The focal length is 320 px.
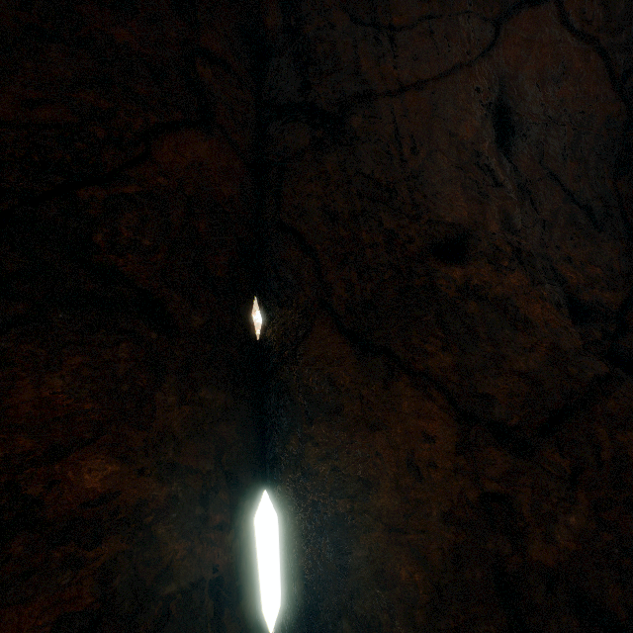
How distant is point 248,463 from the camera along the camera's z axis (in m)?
1.41

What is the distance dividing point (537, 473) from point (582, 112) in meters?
2.55

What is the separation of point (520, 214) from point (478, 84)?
34.9 inches

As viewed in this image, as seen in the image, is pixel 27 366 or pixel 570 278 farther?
pixel 570 278

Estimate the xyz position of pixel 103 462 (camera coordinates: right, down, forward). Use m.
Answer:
(-0.70, 0.48, 1.04)

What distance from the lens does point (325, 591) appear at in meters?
1.21

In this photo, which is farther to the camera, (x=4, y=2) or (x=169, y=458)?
(x=4, y=2)

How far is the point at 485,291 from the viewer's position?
1748mm

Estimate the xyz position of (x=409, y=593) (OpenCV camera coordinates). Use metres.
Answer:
(0.33, 0.97, 1.10)

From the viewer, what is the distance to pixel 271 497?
62.6 inches

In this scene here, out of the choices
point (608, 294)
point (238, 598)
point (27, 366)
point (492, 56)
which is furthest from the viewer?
point (608, 294)

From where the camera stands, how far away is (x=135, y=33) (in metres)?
1.54

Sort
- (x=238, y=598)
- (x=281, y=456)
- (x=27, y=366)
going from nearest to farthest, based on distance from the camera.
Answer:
(x=27, y=366) < (x=238, y=598) < (x=281, y=456)

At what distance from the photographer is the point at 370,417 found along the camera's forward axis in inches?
55.4

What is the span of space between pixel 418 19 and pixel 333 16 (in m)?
0.50

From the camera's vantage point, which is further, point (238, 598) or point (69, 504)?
point (238, 598)

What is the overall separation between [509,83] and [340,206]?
5.17ft

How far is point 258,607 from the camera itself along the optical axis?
4.24 ft

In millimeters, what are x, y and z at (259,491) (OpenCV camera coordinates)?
(-268, 822, 1490)

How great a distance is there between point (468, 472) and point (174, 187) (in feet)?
6.01

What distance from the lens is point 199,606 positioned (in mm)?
1021

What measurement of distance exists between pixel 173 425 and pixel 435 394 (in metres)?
1.11

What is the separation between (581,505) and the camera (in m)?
1.25
